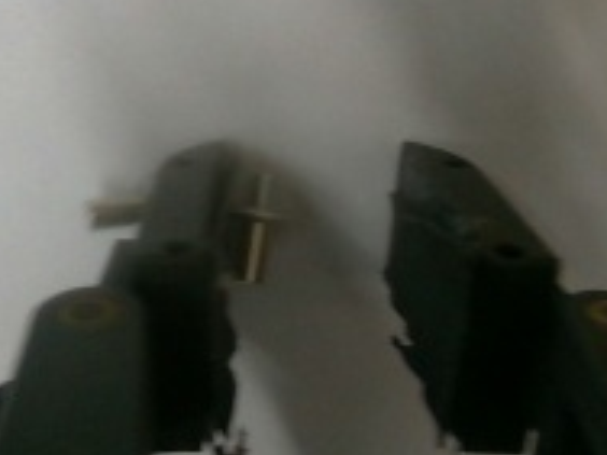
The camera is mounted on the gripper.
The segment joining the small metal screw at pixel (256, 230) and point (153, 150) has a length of 2.0cm.
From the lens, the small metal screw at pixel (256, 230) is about 10.9cm away.
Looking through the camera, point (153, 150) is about 10.5cm away.
